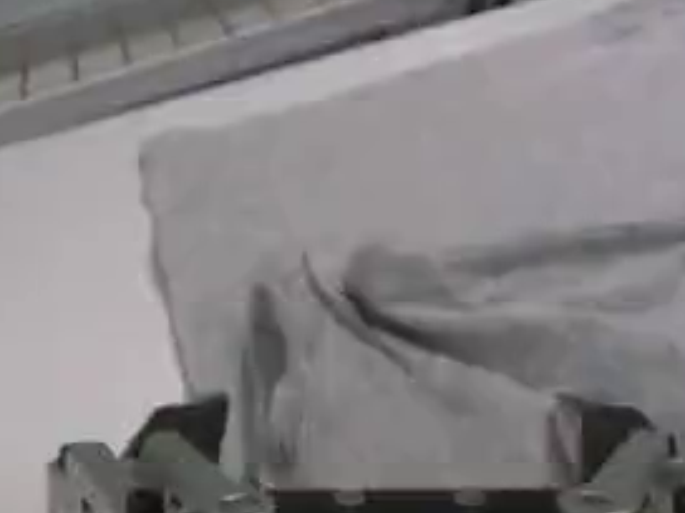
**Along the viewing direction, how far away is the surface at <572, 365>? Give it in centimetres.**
The depth is 24.4 centimetres.

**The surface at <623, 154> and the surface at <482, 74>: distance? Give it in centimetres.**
Estimated: 13.9 centimetres.

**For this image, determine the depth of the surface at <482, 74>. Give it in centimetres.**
It's about 47.4 centimetres away.

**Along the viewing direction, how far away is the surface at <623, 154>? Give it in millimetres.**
Maybe 356 millimetres.

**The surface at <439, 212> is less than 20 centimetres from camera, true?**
nope

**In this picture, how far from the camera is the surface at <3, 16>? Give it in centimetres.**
Roughly 114.7 centimetres from the viewpoint.

